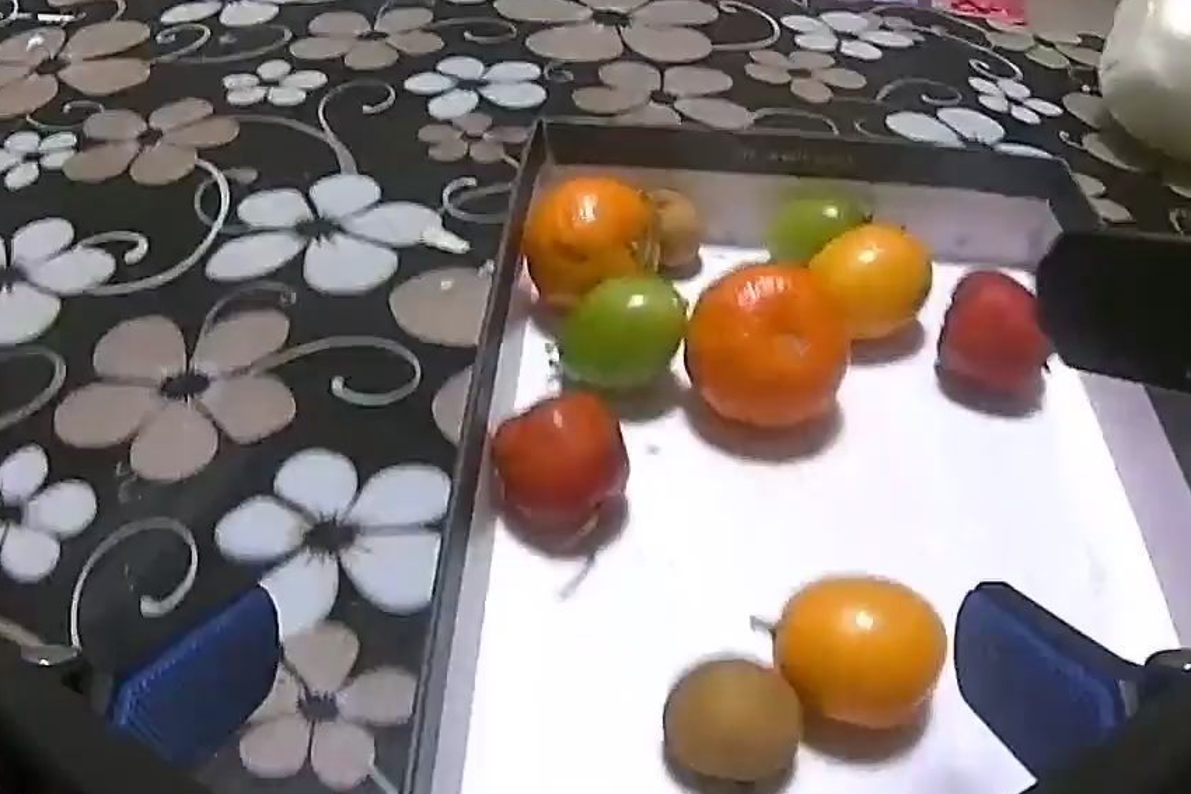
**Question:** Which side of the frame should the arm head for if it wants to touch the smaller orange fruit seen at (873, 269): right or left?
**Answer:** right

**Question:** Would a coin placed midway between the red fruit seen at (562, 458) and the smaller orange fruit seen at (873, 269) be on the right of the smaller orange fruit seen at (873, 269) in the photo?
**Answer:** no

